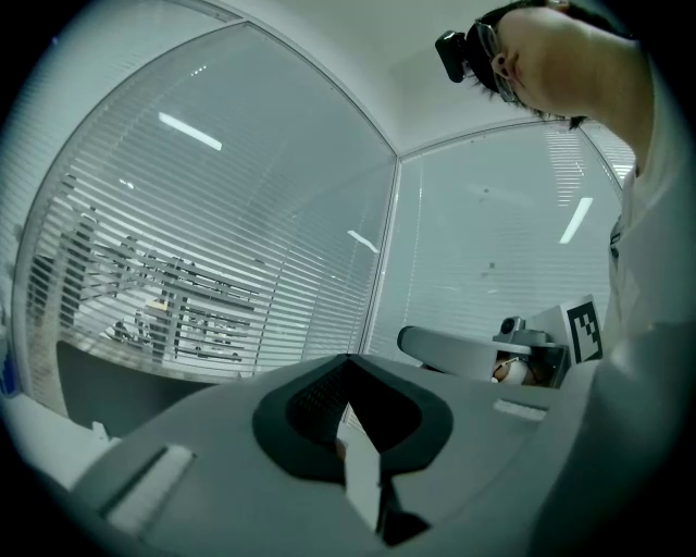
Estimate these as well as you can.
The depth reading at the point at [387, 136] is 85 cm.
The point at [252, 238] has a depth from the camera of 41 cm.
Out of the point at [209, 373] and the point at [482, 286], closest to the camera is the point at [209, 373].
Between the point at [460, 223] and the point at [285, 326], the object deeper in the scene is the point at [460, 223].
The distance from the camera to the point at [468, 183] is 60 cm.
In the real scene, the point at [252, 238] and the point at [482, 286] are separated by 75 cm, point to point.
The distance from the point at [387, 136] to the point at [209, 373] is 139 cm.
